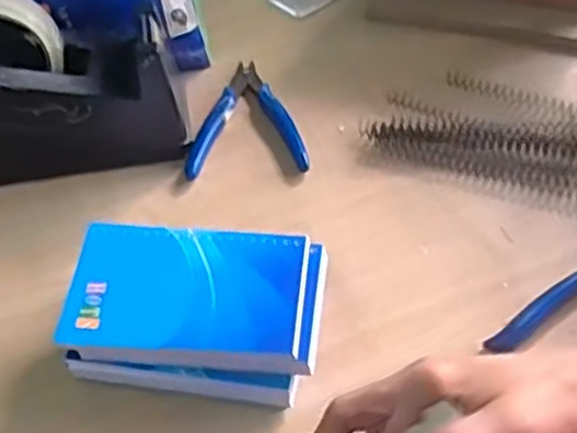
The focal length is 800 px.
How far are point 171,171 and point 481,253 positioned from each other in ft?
0.774

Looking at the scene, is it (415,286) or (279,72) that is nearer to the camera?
(415,286)

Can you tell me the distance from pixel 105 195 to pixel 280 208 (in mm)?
129

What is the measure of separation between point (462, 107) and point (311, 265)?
0.707ft

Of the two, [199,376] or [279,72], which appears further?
[279,72]

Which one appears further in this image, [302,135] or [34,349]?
[302,135]

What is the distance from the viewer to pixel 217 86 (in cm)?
66.1

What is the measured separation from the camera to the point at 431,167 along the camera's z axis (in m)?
0.598

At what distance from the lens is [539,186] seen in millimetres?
571

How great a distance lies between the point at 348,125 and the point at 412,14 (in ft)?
0.487

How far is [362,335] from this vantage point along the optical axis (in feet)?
1.684

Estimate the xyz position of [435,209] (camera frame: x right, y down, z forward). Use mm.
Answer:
(106, -5, 575)

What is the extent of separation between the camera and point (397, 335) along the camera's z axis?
512mm

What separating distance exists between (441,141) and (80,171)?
0.272 meters

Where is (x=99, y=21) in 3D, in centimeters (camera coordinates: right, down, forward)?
(-13.7, -14.1, 59.7)

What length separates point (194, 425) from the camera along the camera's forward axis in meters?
0.484

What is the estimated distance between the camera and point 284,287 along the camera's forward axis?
46.9 cm

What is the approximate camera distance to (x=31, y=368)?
1.672 feet

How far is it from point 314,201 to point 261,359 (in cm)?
16.6

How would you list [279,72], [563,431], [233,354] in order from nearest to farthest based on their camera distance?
[563,431], [233,354], [279,72]

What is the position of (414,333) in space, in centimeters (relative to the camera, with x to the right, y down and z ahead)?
(8.1, 7.6, 51.1)

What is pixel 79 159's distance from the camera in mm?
603

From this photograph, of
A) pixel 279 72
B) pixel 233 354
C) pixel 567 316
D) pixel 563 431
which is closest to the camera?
pixel 563 431
